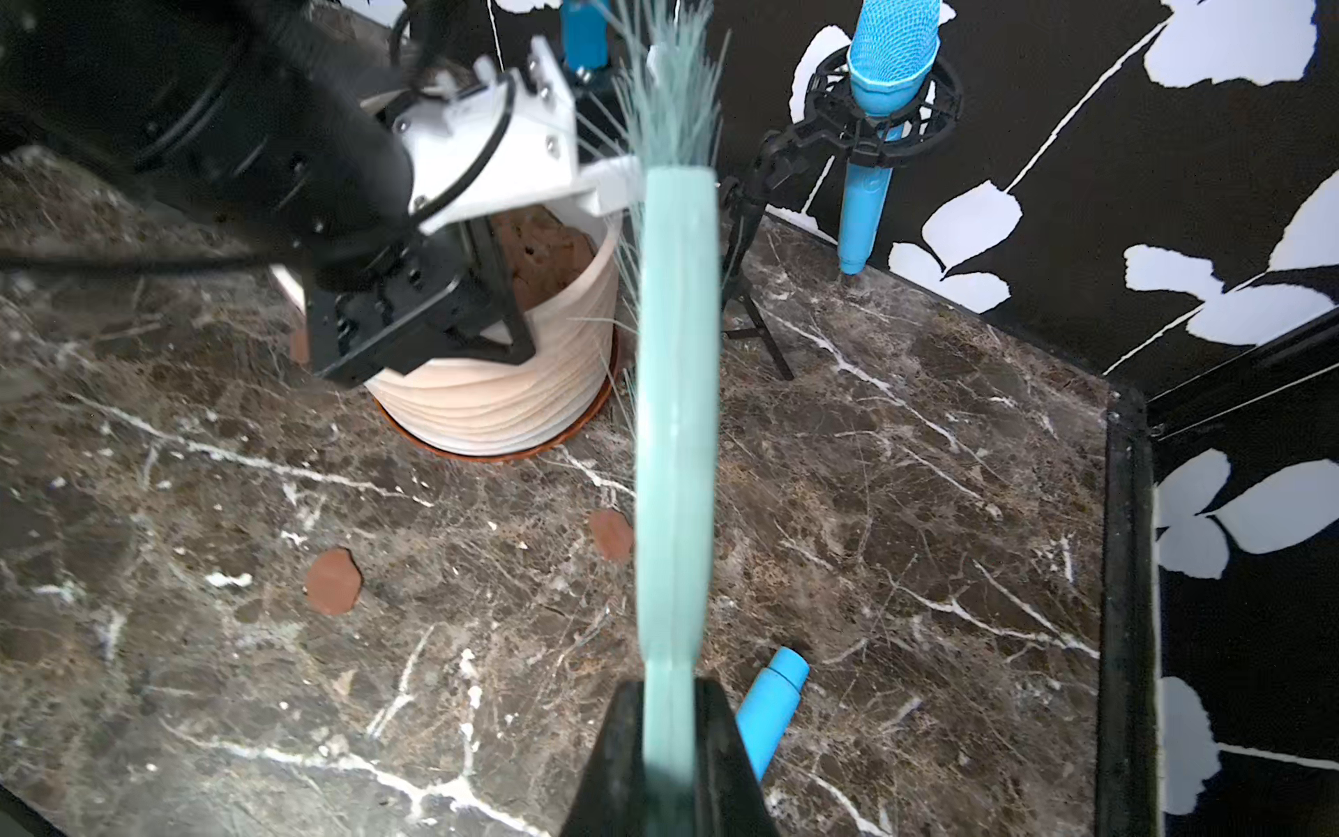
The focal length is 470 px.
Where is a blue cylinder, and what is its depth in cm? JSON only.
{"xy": [769, 704], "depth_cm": 32.2}
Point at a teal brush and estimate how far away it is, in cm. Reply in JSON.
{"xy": [690, 341], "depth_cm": 6.0}
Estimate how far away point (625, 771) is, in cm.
6.7
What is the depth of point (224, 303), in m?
0.425
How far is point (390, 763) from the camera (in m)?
0.305
